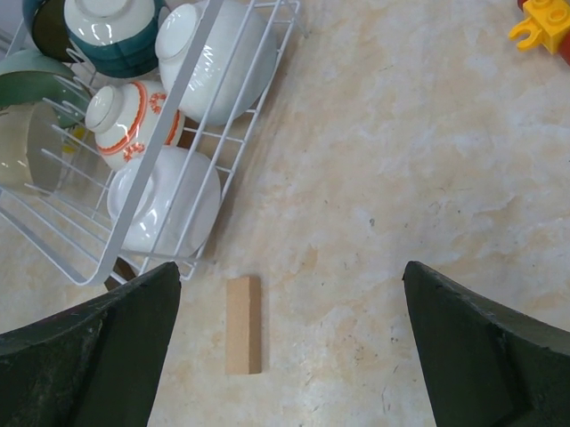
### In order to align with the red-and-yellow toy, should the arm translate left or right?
right

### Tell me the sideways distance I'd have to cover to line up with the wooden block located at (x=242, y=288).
1.7in to the left

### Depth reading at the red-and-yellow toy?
8.6in

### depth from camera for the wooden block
12.3in

